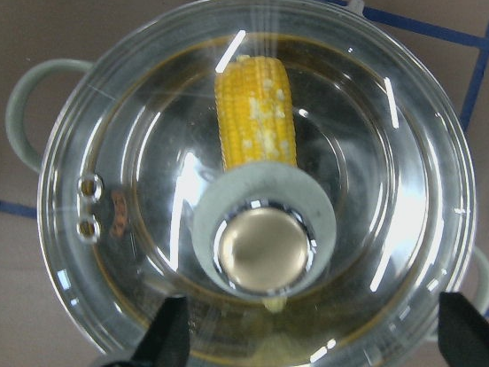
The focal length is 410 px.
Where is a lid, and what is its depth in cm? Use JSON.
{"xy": [133, 163], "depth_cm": 28.4}
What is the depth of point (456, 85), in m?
0.358
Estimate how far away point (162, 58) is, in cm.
22.6
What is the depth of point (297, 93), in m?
0.305
